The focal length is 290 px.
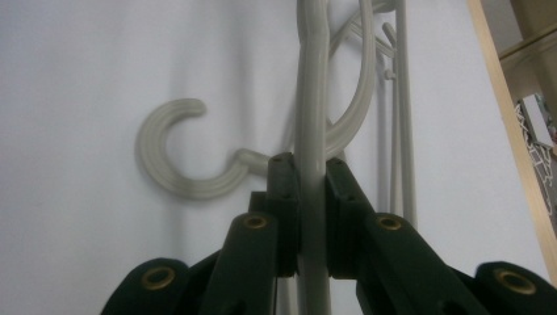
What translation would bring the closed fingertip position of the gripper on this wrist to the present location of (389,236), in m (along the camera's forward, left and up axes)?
(-0.048, -0.016, -0.011)

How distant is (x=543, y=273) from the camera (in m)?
0.298

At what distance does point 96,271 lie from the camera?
0.450 ft

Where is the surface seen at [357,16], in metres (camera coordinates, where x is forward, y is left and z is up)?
(0.274, -0.077, 0.136)

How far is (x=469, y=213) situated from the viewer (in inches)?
10.81

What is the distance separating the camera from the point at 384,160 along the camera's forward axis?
0.799ft

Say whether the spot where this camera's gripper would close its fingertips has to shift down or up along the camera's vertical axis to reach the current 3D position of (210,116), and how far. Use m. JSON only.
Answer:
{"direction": "up", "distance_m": 0.033}

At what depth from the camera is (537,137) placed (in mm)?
1849

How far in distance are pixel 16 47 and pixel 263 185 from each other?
0.503 feet

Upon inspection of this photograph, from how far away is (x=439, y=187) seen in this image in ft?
0.874

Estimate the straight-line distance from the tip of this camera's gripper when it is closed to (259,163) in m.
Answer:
0.070

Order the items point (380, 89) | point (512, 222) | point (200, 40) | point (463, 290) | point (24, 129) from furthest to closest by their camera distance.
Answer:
point (512, 222) > point (380, 89) > point (200, 40) > point (24, 129) > point (463, 290)

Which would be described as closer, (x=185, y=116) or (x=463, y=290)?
(x=463, y=290)

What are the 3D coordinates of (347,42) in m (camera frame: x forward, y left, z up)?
(0.267, -0.065, 0.108)

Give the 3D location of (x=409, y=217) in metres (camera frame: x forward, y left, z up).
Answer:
(0.234, -0.108, -0.049)

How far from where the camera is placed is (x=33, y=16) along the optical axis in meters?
0.157

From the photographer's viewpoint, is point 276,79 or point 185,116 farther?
point 276,79

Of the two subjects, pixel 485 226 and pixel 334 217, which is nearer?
pixel 334 217

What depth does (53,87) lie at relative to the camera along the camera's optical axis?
0.496 feet

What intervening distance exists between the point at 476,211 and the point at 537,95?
2417 mm

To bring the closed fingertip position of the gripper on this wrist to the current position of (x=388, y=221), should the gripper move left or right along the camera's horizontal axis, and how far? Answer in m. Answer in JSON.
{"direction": "right", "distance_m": 0.019}

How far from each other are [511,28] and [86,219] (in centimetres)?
225.4

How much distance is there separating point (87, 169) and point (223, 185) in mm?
71

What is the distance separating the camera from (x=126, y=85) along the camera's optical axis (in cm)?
16.8

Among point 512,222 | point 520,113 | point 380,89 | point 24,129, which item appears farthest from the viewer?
point 520,113

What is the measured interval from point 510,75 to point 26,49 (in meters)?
2.118

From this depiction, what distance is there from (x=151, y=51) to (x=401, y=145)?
21.3cm
